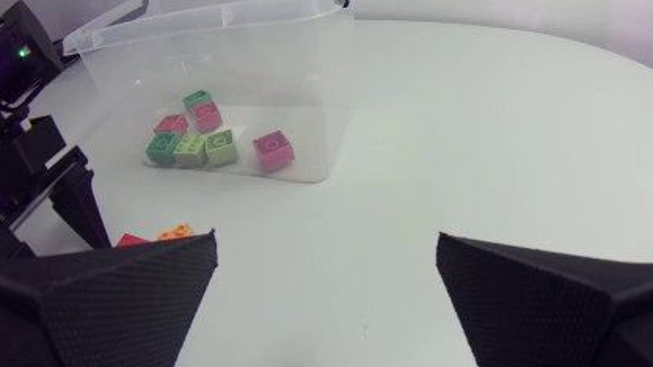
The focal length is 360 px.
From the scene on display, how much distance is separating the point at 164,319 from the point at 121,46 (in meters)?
0.27

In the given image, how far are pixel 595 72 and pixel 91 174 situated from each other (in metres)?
0.68

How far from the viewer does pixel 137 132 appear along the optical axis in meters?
0.35

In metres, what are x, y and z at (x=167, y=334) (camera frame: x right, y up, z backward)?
(-0.038, -0.037, -0.074)

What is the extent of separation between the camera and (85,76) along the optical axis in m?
0.70

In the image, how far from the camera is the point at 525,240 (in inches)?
10.07

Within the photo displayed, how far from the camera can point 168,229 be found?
0.31 m

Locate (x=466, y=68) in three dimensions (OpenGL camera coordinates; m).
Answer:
(0.205, 0.165, -0.472)

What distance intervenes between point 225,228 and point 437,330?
0.20 meters

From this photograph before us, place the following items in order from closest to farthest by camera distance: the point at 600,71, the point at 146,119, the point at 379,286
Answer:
the point at 379,286 → the point at 146,119 → the point at 600,71

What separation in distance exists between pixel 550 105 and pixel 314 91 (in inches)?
12.58

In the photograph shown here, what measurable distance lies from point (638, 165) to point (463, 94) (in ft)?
0.79

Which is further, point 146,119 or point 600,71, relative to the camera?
point 600,71

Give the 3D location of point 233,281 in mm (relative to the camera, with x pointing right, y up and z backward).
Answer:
(-73, -78, -267)

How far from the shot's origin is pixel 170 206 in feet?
1.10

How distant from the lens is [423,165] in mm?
337

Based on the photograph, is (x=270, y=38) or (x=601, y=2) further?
(x=601, y=2)

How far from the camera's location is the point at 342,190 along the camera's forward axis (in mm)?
327

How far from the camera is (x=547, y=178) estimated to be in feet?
0.98

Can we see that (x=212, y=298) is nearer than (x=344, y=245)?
Yes

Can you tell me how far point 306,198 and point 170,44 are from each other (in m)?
0.18

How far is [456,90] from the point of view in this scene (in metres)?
0.43

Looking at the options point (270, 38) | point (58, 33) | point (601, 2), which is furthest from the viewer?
point (58, 33)
